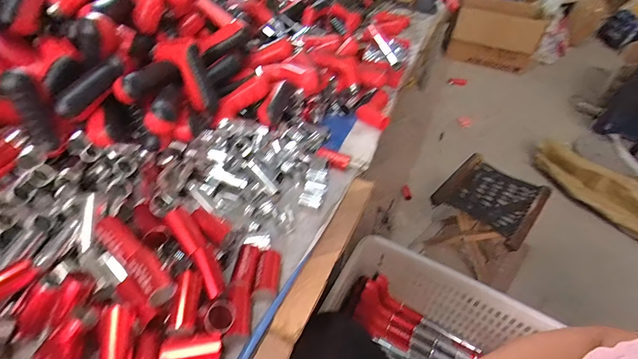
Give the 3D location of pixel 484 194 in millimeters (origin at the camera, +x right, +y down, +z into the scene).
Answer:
(498, 46, 1001)

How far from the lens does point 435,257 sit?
46.85 inches

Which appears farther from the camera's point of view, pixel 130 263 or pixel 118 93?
pixel 118 93

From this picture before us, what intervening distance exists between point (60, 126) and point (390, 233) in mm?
1066

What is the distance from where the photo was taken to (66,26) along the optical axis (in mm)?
498

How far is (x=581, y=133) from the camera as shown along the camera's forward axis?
2077 mm

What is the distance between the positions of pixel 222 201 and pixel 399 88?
0.554m

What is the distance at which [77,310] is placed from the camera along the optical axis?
1.216 feet

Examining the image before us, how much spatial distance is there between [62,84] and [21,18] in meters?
0.091

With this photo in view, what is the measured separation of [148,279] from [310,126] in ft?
1.363

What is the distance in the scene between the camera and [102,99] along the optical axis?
452 millimetres

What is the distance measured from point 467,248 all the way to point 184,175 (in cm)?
103.1

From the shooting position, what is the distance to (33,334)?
37.6cm

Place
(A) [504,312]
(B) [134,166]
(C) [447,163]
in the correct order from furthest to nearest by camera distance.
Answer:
(C) [447,163] → (A) [504,312] → (B) [134,166]

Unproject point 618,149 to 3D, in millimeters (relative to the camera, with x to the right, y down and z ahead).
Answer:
(1473, -147, 1629)

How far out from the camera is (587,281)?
142.8 cm

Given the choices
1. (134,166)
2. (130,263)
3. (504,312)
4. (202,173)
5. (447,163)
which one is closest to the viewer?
(130,263)

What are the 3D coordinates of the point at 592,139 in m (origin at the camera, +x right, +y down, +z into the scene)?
(1.432, -0.209, 1.738)

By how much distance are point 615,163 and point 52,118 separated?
6.975 ft

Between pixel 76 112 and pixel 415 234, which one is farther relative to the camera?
pixel 415 234

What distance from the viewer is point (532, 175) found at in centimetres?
218.4

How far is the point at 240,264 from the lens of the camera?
43.4cm

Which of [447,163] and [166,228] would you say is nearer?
[166,228]
